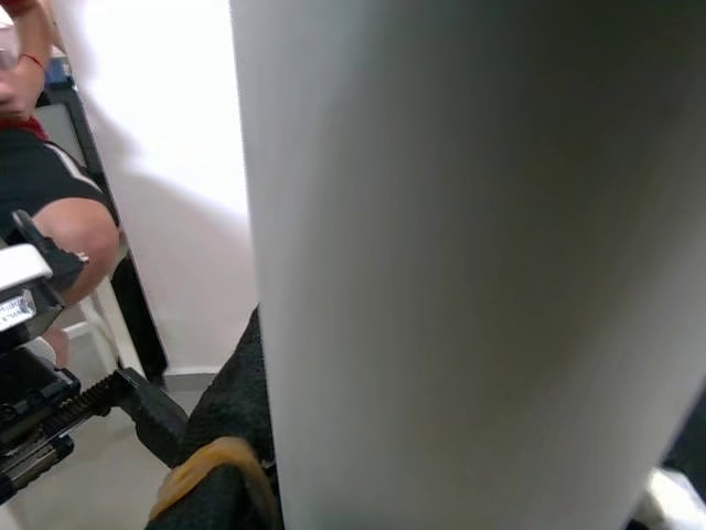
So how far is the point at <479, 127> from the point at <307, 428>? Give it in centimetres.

4.6

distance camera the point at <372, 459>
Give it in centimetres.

6.1

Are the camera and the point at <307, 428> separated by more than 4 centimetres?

yes

